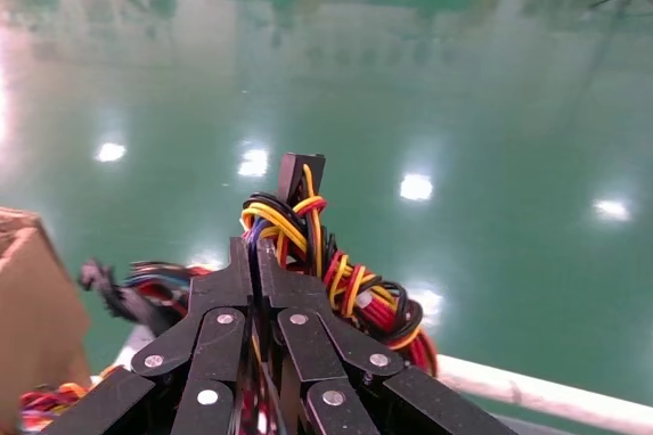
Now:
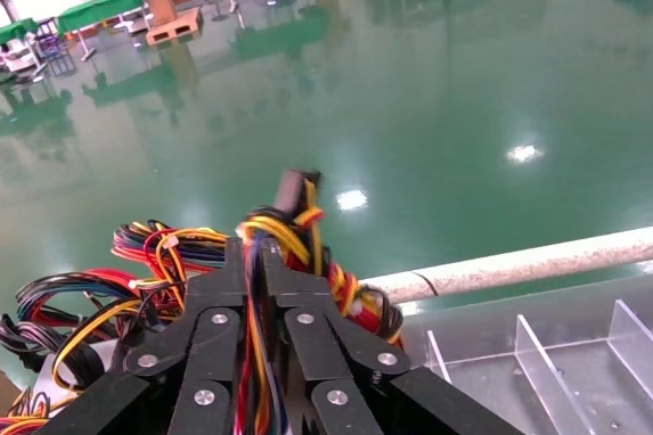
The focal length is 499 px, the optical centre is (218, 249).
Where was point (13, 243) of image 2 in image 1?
[82, 108]
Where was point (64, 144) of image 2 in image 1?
[160, 22]
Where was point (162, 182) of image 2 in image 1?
[244, 103]
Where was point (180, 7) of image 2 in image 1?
out of view
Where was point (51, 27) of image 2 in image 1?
out of view
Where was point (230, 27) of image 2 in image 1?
out of view
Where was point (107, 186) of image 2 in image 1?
[190, 85]
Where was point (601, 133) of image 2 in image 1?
out of view
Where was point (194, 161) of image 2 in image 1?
[283, 93]
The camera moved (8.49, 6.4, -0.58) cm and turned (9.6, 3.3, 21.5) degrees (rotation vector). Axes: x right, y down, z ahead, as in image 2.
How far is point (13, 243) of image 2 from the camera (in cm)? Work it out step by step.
Match in image 1: (82, 108)
Lens distortion: small
Corrected for the turn = (82, 108) rotated by (-9.6, -3.3, -21.5) degrees = (28, 255)
Parallax in x = 28 − 13 = 15 px
Pixels from centre = 28 − 218 = -190 px
Depth = (focal length × move right − pixels from centre × move ahead) / parallax = (499 × 8.49 − (-190) × (-0.58)) / 15 = (4236.51 − 110.2) / 15 = 4126.31 / 15 = 275.1 cm
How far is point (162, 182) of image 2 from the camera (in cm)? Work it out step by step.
Match in image 1: (244, 103)
Lens distortion: small
Corrected for the turn = (244, 103) rotated by (-9.6, -3.3, -21.5) degrees = (177, 194)
Parallax in x = 177 − 162 = 15 px
Pixels from centre = 177 − 218 = -41 px
Depth = (focal length × move right − pixels from centre × move ahead) / parallax = (499 × 8.49 − (-41) × (-0.58)) / 15 = (4236.51 − 23.78) / 15 = 4212.73 / 15 = 280.8 cm
